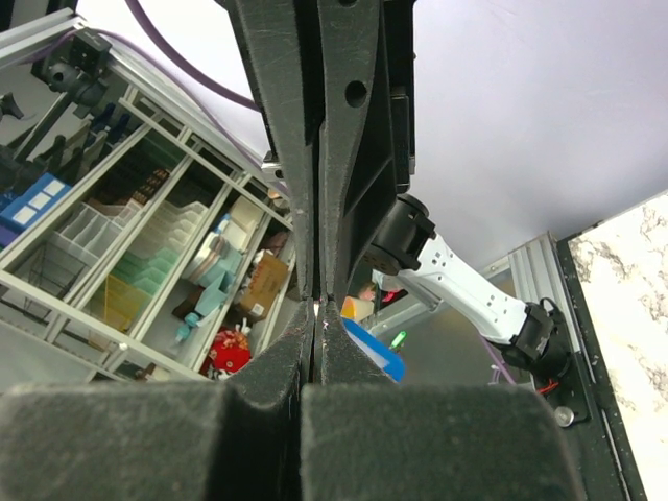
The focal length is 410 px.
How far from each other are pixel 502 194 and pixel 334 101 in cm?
72.3

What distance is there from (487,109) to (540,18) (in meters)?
0.146

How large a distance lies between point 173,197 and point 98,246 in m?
0.641

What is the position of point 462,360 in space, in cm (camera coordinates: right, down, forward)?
(25.4, 21.8, 82.5)

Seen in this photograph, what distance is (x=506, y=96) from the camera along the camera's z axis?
0.663 metres

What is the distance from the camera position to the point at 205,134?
778 millimetres

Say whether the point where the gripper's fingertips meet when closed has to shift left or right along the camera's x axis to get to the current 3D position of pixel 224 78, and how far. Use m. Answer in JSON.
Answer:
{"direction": "left", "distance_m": 0.191}

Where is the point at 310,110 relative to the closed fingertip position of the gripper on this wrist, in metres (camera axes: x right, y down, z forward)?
(-0.004, -0.075, 0.010)

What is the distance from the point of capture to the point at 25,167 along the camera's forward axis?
0.584 meters

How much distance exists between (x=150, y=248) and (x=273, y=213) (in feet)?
2.671

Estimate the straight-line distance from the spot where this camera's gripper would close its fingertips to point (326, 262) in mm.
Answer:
17

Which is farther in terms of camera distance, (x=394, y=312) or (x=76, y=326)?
(x=76, y=326)

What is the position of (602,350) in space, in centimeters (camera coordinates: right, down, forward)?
(40.3, 14.8, 61.4)

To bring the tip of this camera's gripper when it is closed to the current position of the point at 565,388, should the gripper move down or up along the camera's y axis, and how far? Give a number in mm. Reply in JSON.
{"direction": "down", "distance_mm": 189}

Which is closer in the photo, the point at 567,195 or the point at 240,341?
the point at 567,195

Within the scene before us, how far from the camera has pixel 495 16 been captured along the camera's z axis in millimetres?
586

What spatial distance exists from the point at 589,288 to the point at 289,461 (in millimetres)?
767

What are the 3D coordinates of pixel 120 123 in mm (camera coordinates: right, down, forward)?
(-1347, -804, 2530)

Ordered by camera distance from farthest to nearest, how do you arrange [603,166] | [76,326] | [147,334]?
[147,334], [76,326], [603,166]

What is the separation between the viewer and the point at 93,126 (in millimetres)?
2446

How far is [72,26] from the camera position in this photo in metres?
0.672

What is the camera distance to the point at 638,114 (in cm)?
64.4

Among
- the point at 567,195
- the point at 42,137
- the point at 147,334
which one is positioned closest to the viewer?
the point at 42,137

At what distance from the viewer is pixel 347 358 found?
9.0cm

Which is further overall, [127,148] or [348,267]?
[127,148]

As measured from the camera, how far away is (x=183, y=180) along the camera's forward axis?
8.761 ft
